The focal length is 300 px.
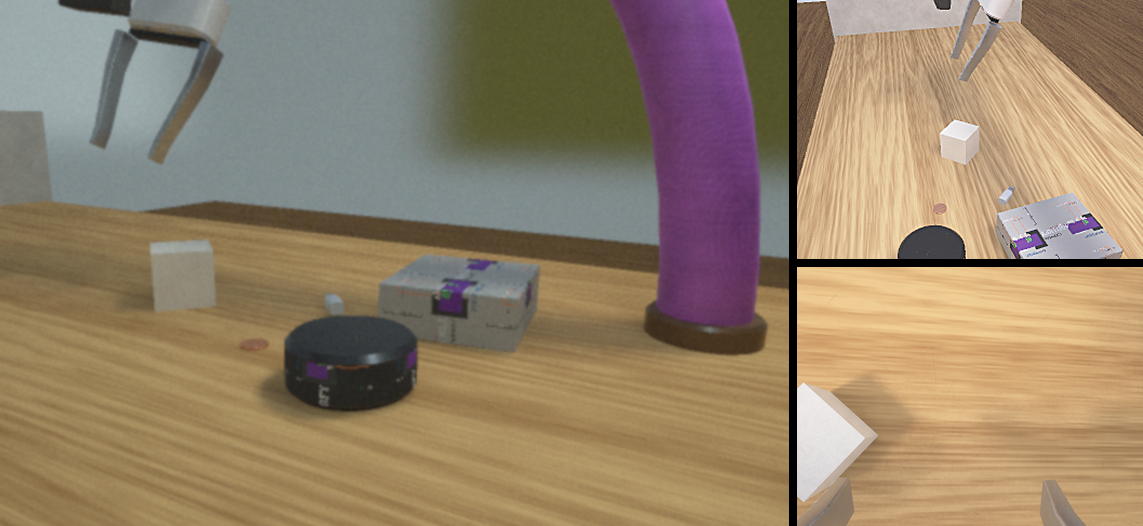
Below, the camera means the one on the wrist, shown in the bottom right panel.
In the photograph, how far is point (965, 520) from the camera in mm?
247

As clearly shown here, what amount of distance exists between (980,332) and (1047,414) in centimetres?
9.3

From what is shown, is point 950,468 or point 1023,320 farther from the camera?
point 1023,320

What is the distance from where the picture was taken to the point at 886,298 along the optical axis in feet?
0.839

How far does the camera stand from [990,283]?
0.269m

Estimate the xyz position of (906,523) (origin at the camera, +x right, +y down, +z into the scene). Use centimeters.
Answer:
(-5.0, 10.1, 24.1)

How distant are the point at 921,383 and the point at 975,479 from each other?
0.091 metres

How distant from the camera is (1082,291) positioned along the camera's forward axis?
0.920 feet

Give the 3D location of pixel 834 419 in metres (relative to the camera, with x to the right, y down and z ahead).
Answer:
(-0.085, 0.014, 0.192)

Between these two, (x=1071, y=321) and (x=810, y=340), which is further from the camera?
(x=1071, y=321)

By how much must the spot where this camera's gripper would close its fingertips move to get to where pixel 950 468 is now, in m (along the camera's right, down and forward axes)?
(-0.007, 0.020, 0.131)

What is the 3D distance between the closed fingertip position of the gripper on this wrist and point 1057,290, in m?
0.226

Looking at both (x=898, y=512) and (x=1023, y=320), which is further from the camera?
(x=1023, y=320)

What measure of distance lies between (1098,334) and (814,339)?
0.802 ft

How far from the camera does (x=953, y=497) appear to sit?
248mm

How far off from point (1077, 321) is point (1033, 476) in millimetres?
144

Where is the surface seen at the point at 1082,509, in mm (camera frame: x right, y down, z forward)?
(96, 97, 261)

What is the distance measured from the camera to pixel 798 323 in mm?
244

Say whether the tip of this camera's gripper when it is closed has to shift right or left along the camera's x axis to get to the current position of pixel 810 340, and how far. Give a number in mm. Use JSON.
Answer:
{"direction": "left", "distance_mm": 118}

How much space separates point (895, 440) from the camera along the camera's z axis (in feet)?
0.807

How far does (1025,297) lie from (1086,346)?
0.070 meters

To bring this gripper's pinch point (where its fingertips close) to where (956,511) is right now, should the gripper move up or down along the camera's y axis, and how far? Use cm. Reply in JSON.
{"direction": "down", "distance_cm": 5.4}

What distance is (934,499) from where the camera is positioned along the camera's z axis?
24.6cm

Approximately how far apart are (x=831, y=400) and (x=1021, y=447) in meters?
0.153

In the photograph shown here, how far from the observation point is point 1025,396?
26.4cm
